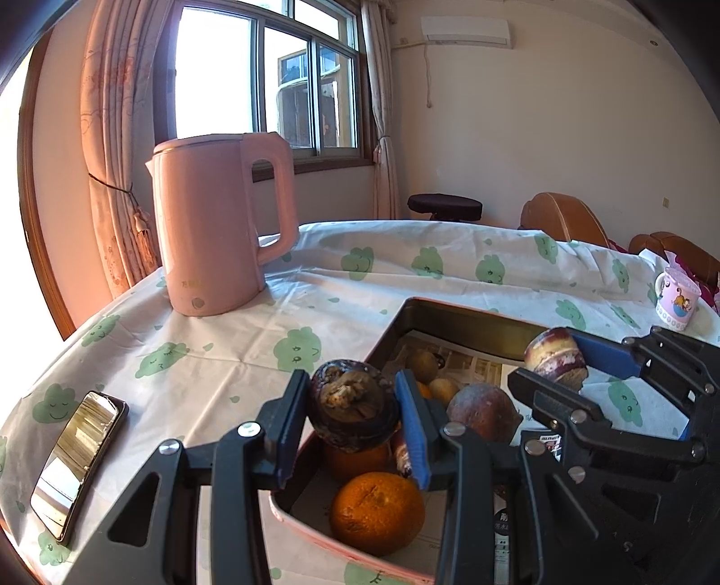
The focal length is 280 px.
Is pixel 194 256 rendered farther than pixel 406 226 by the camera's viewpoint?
No

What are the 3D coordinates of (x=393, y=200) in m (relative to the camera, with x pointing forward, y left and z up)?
(2.199, -0.351, 0.913)

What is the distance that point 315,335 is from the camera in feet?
0.872

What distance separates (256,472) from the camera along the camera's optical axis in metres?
0.063

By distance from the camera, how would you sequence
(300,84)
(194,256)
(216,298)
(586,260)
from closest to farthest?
(194,256)
(216,298)
(586,260)
(300,84)

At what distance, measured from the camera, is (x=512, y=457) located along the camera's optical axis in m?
0.064

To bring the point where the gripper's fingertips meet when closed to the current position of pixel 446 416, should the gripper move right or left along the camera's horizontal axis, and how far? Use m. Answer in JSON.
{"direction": "right", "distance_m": 0.033}

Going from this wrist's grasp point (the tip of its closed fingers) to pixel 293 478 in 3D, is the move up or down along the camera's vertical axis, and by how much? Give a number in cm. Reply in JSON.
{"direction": "down", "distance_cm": 4.9}

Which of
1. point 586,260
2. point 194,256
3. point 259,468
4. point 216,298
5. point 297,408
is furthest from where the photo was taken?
point 586,260

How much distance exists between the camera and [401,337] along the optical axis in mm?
249

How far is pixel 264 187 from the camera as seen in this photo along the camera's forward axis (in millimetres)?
1205

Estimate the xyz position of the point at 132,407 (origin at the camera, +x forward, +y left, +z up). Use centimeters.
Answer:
(17.6, 19.7, -8.9)

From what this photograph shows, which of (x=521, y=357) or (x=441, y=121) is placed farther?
(x=441, y=121)

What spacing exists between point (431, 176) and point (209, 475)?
2.600 m

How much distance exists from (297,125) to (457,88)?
1.493 meters

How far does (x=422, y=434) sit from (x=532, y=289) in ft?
1.137

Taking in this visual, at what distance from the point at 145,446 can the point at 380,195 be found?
233.1cm

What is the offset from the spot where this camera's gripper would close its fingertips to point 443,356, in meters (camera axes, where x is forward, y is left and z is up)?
(0.100, -0.080, -0.008)

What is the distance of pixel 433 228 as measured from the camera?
386 mm

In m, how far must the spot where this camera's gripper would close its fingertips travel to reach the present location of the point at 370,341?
0.127

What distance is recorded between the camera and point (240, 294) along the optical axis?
0.321m

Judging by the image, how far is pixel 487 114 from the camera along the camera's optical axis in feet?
5.581

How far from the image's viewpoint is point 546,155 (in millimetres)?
1620

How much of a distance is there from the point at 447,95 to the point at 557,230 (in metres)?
1.633

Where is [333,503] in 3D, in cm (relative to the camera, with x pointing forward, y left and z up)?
(10.6, 0.9, -9.2)

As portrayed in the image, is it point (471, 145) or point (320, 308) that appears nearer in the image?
point (320, 308)

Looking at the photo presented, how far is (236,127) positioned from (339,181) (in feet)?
2.803
